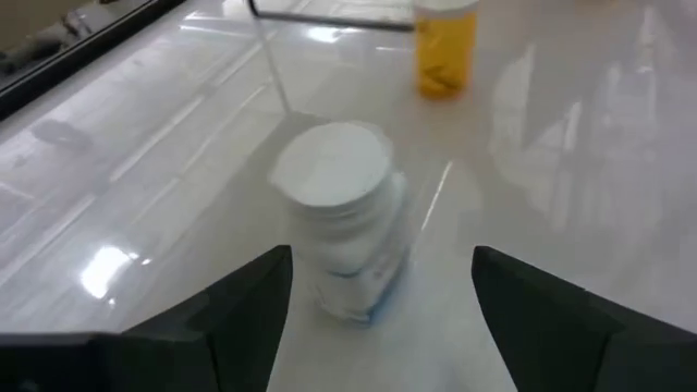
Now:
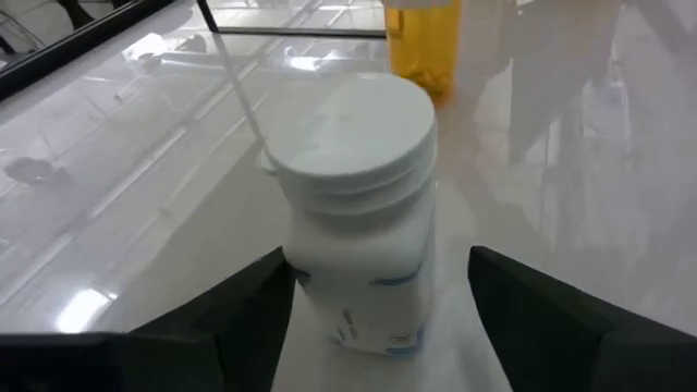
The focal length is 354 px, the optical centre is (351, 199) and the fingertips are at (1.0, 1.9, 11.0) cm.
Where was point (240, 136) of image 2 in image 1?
[257, 108]
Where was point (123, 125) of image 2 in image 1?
[143, 90]
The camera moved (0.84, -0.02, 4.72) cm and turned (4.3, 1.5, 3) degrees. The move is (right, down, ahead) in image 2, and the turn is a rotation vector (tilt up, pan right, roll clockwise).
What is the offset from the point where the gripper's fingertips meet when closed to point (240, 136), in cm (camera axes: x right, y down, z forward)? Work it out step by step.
In image 1: (257, 108)
Lens distortion: small
With the camera's turn undone = (257, 108) rotated by (-4.3, -1.5, -3) degrees = (245, 140)
Shift in x = 245 - 240 = 5 px, too small to triangulate
Depth by eye ~ 23.3 cm
Right of the camera = (x - centre x) * depth / focal length = (240 - 351) * 23.3 / 354 = -7.3 cm
Down from the camera = (y - centre y) * depth / focal length = (136 - 199) * 23.3 / 354 = -4.1 cm
From the fingertips = (right, down, depth) - fingertips = (-7.3, -4.1, 23.3) - (1.0, 1.9, 11.0) = (-8.3, -6.0, 12.3) cm
Would closing now pinch that exact spot? no
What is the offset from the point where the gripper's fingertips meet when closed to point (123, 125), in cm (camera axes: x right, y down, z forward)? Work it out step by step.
In image 1: (143, 90)
Lens distortion: small
With the camera's turn undone = (143, 90) rotated by (-4.3, -1.5, -3) degrees = (130, 128)
Shift in x = 130 - 123 = 7 px, too small to triangulate
Depth by eye ~ 26.4 cm
Right of the camera ~ -17.2 cm
Down from the camera ~ -5.6 cm
From the fingertips = (right, down, depth) - fingertips = (-17.2, -5.6, 26.4) - (1.0, 1.9, 11.0) = (-18.2, -7.5, 15.4) cm
Would closing now pinch that exact spot? no
